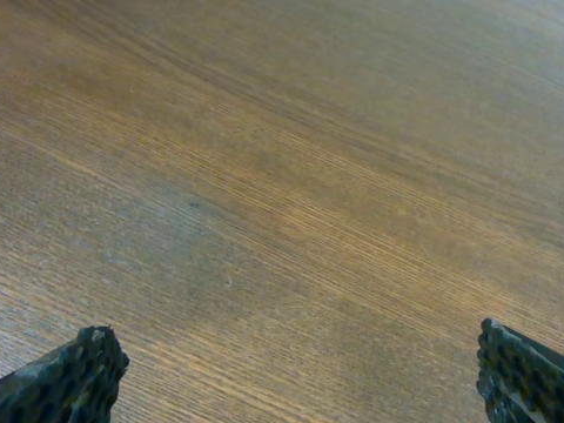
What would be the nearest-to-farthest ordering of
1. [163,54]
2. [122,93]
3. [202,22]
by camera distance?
[122,93], [163,54], [202,22]

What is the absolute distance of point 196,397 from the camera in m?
0.177

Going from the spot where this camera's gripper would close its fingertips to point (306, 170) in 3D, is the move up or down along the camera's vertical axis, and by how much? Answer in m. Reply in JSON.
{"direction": "up", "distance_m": 0.061}

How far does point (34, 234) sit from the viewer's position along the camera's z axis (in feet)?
0.680

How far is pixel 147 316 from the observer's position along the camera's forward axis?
0.632 feet

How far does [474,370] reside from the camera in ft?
0.650

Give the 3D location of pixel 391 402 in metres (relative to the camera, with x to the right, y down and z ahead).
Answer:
(0.055, 0.095, 0.185)

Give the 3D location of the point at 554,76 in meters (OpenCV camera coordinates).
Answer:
(0.263, -0.130, 0.351)

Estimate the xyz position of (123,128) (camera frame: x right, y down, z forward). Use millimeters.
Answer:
(-101, -53, 251)

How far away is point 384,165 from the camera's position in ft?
0.868

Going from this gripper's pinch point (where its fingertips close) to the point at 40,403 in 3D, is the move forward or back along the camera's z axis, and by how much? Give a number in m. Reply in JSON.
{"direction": "back", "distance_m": 0.025}

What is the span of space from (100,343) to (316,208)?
16.6 cm

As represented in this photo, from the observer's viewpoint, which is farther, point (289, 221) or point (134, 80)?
point (134, 80)

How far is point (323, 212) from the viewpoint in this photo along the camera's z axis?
0.781 ft

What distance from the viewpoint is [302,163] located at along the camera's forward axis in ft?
0.838

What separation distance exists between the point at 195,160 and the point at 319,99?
0.107m

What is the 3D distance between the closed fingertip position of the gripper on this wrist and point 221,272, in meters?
0.121

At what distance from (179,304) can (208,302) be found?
0.048 feet

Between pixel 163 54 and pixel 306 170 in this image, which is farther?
pixel 163 54

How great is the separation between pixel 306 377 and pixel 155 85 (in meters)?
0.217

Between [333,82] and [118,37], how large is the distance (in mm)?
167

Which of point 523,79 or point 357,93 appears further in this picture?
point 523,79

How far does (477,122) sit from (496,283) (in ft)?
0.461

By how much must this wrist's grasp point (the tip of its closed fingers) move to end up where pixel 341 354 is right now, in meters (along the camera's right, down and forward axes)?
(0.026, 0.040, 0.100)

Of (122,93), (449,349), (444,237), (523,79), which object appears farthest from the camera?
(523,79)

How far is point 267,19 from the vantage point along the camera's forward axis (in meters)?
0.332

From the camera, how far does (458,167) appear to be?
0.273 meters
